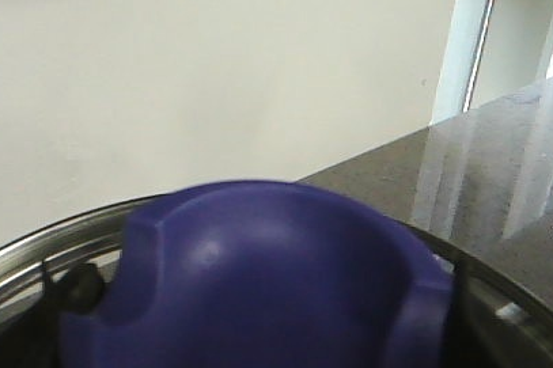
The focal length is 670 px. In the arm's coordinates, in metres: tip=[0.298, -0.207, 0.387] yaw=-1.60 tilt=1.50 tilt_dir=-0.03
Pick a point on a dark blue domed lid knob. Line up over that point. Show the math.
Dark blue domed lid knob: at (257, 336)
Going straight down, the gripper lands at: (262, 315)
Error right in the image ≈ -0.001 m
Error up in the image ≈ -0.010 m
Image right, in the arm's axes = (cos(yaw), sin(yaw)) = (cos(-1.60), sin(-1.60)) = (-0.029, -1.000)
Image up, in the arm's axes = (-sin(yaw), cos(yaw)) = (1.000, -0.029)
Move = error right × image right + error up × image up = -0.001 × (-0.029, -1.000) + (-0.010) × (1.000, -0.029) = (-0.010, 0.001) m
Target = tip + move = (0.298, -0.207) + (-0.010, 0.001) = (0.288, -0.206) m
Length of the move = √((-0.010)² + 0.001²) = 0.010 m
Lined up to begin with (within 0.02 m)? 0.010 < 0.02, so yes
